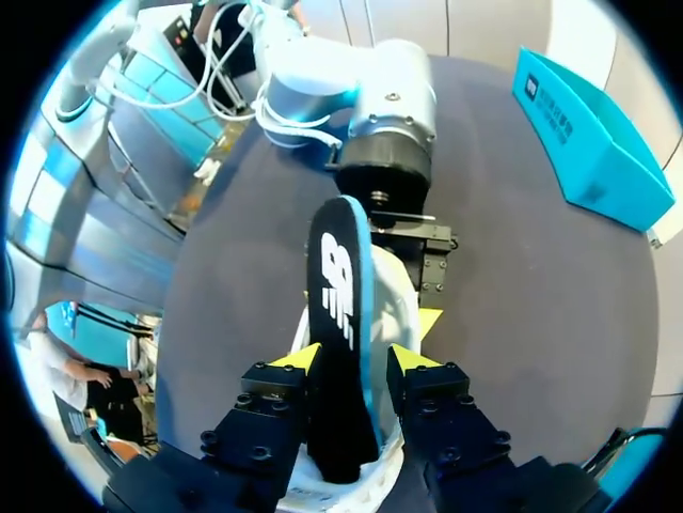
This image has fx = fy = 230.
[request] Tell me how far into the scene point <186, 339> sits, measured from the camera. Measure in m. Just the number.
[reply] 0.258
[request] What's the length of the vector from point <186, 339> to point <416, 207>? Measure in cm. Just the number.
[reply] 35.9
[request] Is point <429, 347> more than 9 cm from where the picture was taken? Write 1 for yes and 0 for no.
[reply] 1
